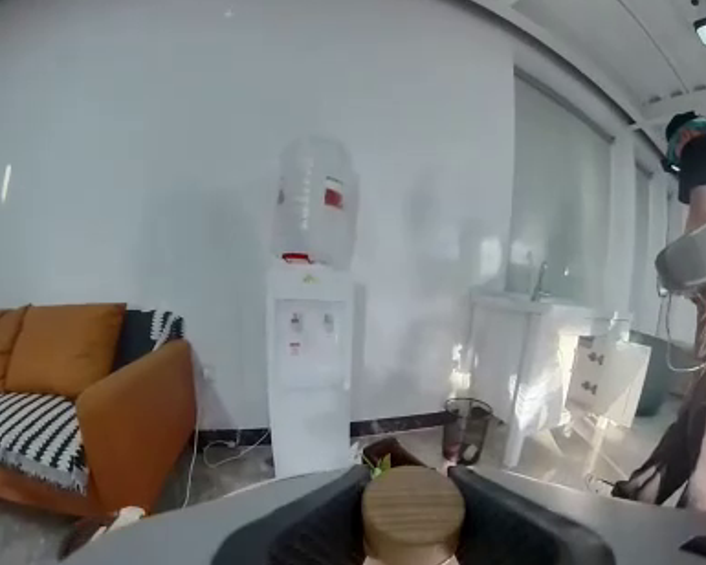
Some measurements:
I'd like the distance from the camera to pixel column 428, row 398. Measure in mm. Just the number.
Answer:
1431
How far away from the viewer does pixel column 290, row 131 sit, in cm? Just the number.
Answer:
127.3
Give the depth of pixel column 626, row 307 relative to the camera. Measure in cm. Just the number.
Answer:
187.3
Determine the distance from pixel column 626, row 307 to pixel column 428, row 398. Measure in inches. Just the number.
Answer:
89.6
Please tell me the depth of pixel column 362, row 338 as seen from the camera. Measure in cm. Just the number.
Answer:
134.7
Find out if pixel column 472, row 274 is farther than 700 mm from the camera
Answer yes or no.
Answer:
yes
